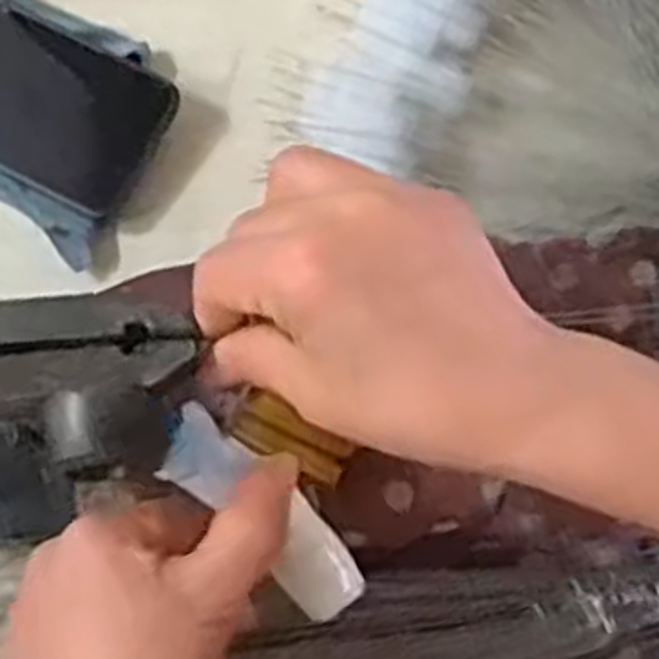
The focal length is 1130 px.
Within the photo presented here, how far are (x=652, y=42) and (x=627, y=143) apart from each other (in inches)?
2.03

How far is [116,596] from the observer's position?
1.205 feet

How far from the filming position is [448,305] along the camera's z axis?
1.040 feet

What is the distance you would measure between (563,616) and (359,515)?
98 mm

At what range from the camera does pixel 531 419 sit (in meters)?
0.317

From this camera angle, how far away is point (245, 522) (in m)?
0.380

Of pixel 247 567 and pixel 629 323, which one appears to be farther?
pixel 629 323

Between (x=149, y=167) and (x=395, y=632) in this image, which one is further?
(x=149, y=167)

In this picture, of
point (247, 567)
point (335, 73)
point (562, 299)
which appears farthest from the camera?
point (335, 73)

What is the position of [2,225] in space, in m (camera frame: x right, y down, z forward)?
(-0.158, -0.050, 0.539)

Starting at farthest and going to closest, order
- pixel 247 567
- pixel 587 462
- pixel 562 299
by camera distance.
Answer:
pixel 562 299 > pixel 247 567 > pixel 587 462

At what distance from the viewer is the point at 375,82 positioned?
21.23 inches

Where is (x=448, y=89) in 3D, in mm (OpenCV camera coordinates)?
(57, -117, 550)

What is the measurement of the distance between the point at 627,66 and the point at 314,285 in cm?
32.5

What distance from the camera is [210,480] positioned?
15.25 inches

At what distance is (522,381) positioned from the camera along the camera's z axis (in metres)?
0.317

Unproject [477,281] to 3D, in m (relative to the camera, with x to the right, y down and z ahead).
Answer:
(0.042, -0.014, 0.326)

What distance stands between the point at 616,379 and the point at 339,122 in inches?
9.52

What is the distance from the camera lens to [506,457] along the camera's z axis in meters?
0.318

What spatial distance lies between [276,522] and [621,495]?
0.118 m

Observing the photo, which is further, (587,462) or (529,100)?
(529,100)

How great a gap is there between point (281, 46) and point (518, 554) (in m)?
0.272

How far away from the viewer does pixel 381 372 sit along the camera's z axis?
31.9cm
